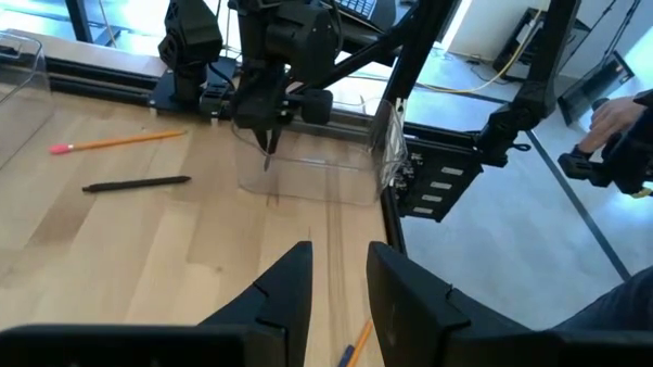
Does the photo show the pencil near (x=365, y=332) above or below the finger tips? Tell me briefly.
The pencil near (x=365, y=332) appears below the finger tips in the photo.
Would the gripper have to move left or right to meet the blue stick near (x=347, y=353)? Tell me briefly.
Right!
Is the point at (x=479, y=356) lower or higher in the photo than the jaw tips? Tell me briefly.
In the photo, the point at (x=479, y=356) appears lower than the jaw tips.
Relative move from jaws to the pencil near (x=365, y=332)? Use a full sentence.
You'd move 6 centimetres to the right, 25 centimetres down and 26 centimetres forward.
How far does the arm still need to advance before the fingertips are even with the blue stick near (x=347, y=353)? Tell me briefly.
Close to 23 centimetres.
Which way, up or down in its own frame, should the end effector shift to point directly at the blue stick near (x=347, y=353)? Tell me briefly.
Shift down.
